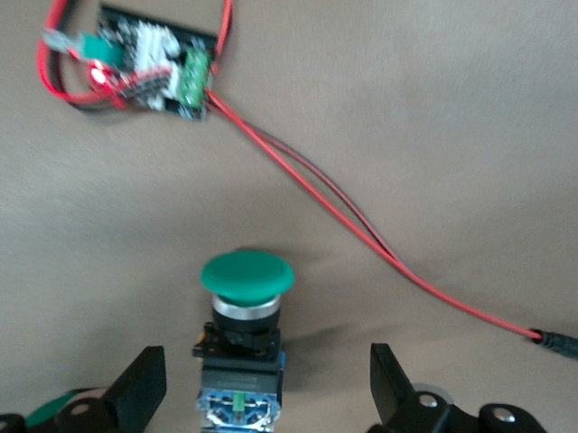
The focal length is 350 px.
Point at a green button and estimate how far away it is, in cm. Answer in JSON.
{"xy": [247, 279], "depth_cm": 14.5}
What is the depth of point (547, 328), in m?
0.172
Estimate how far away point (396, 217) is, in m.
0.162
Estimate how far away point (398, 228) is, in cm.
16.3
